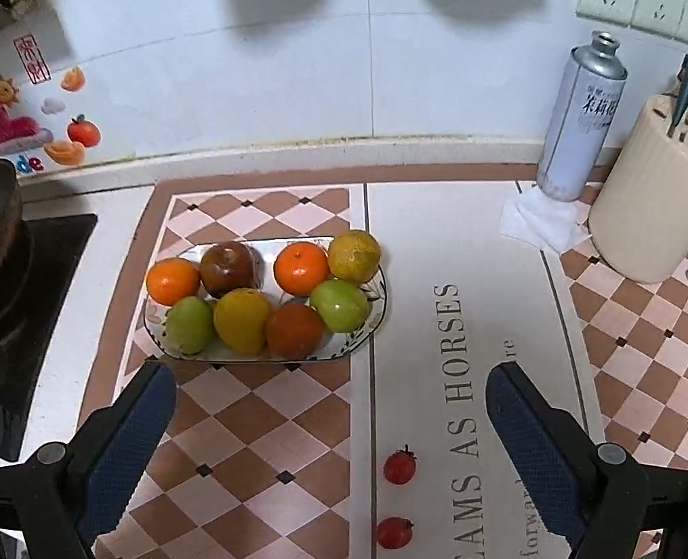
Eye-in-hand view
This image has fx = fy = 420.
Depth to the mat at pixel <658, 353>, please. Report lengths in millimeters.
399
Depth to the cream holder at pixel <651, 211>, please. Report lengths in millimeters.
381
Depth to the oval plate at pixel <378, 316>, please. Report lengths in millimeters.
432
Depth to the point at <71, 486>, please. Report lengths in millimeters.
62
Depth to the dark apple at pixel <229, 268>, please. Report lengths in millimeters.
435
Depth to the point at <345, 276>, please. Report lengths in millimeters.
430
